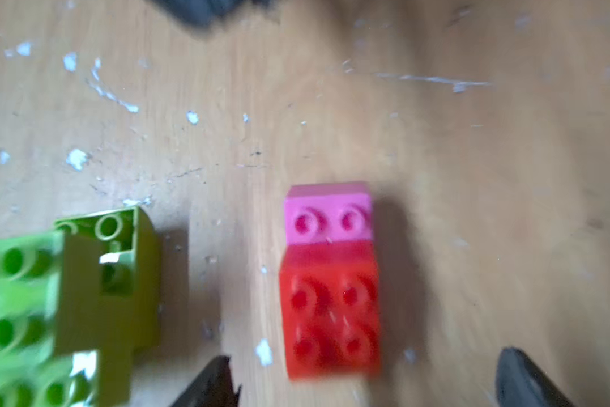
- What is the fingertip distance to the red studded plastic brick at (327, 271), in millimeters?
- Something like 36 mm.
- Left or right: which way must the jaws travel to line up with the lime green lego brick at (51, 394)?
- That's left.
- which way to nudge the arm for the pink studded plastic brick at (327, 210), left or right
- The pink studded plastic brick at (327, 210)? left.
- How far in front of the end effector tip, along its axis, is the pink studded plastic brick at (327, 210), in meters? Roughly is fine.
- Close to 0.06 m.
